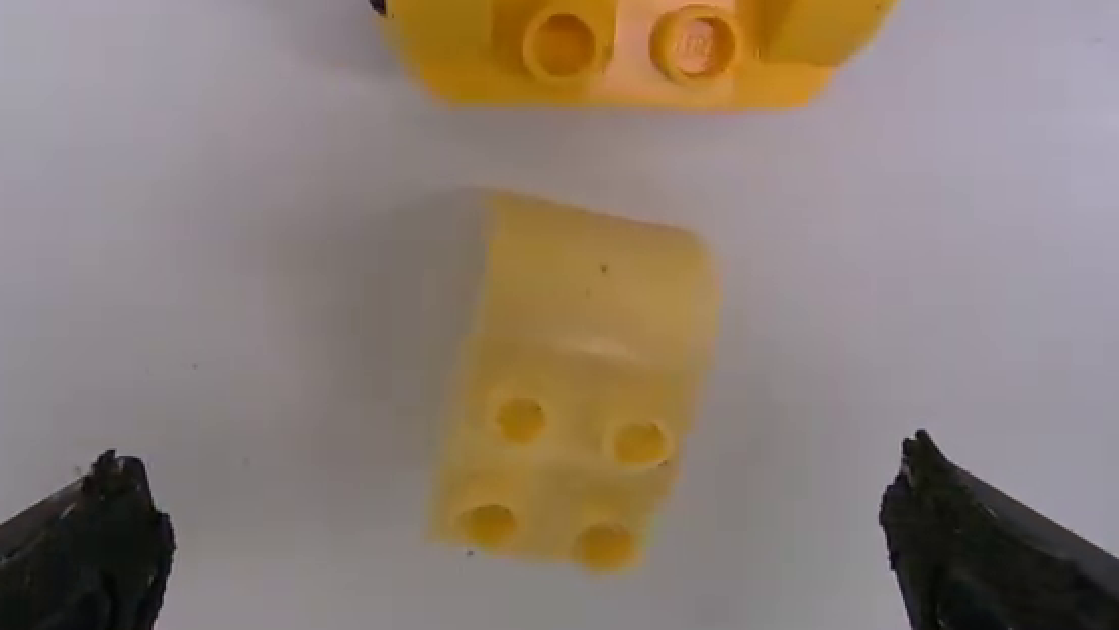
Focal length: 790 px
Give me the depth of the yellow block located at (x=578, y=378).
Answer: About 3.9 inches
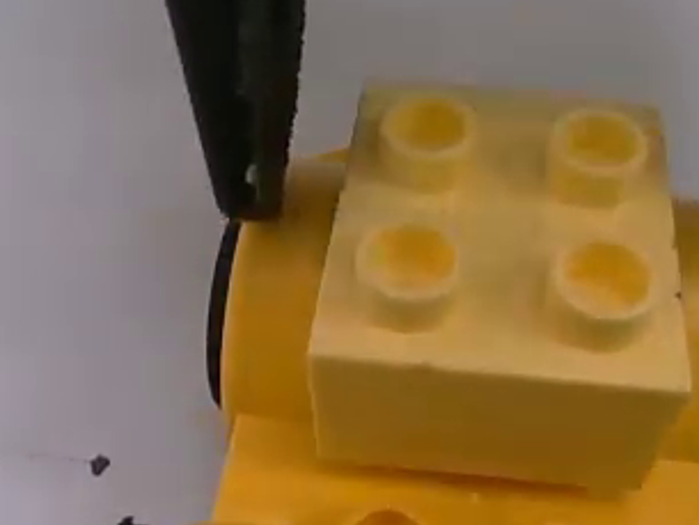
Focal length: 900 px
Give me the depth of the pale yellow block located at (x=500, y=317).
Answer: About 3.1 inches
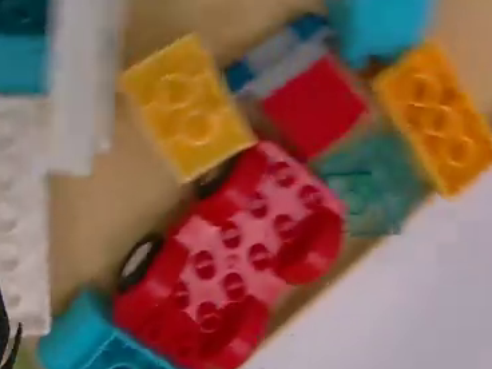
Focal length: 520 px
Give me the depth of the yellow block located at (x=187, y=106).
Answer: About 7.7 inches
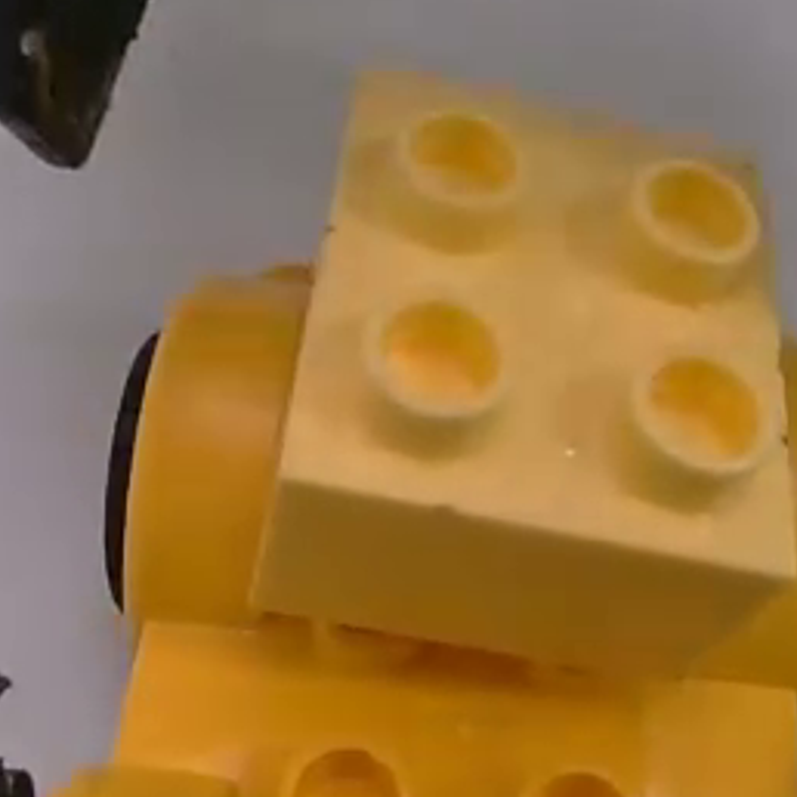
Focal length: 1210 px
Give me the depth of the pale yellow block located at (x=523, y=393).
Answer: About 3.1 inches
